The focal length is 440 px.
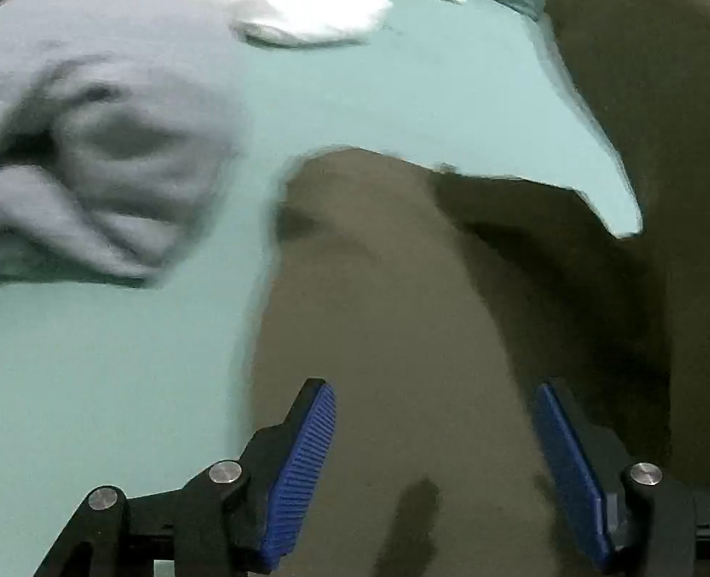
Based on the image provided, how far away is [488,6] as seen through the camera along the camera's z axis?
2.904 feet

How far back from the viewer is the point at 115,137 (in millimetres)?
207

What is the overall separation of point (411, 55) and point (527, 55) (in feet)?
1.065

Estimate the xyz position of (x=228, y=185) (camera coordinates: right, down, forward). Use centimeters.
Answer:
(-9.6, -7.5, 31.7)

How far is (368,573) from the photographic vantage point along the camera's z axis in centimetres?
17.2

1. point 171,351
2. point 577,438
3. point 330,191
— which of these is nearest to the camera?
point 577,438

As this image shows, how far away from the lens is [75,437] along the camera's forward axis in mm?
190

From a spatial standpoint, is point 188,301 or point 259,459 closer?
point 259,459

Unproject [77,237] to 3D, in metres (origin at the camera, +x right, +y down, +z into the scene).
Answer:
(-0.167, -0.028, 0.226)

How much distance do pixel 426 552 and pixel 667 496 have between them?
0.152m

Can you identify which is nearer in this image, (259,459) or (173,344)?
(259,459)

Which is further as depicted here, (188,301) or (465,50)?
(465,50)

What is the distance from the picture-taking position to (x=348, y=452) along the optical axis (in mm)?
206

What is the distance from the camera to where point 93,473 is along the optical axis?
0.183 meters

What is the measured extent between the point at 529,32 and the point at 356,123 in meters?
0.735

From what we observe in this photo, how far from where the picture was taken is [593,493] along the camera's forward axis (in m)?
0.066

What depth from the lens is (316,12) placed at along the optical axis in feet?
1.542

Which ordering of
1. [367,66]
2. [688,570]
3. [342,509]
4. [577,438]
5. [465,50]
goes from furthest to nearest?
1. [465,50]
2. [367,66]
3. [342,509]
4. [577,438]
5. [688,570]

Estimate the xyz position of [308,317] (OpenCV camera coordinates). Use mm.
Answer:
(-27, 16, 252)

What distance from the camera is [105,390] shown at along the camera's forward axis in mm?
210

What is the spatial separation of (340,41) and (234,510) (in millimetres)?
568

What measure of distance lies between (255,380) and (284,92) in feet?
0.979

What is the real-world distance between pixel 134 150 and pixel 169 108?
0.101ft
